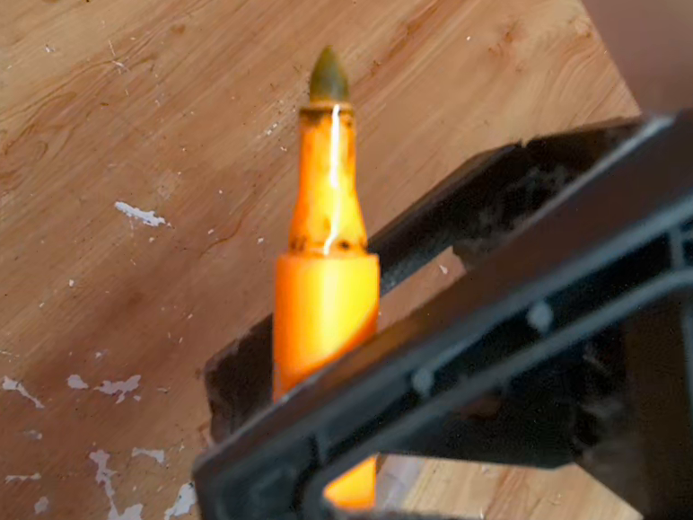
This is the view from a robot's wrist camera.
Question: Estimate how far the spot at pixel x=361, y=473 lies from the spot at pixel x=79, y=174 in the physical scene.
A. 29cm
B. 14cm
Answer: A

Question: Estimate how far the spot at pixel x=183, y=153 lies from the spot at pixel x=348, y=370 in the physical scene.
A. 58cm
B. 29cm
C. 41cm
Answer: B

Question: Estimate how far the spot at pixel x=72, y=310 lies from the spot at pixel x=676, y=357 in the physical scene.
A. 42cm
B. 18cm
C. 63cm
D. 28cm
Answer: D

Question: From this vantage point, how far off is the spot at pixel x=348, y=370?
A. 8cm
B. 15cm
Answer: A

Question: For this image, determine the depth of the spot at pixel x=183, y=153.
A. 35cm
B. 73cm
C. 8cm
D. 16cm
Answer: A

